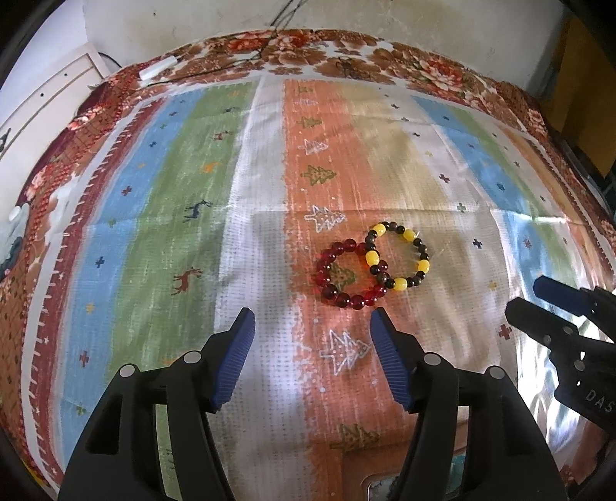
depth of the surface at <462, 325>: 19.9 cm.
the surface at <287, 153> distance to camera: 30.2 cm.
farther one between the surface at <164, 106> and the surface at <324, 346>: The surface at <164, 106>.
camera depth of the surface at <326, 334>: 19.1 cm.
measured depth of the surface at <503, 210>: 28.1 cm.
distance from camera to the surface at <492, 337>: 19.1 cm.
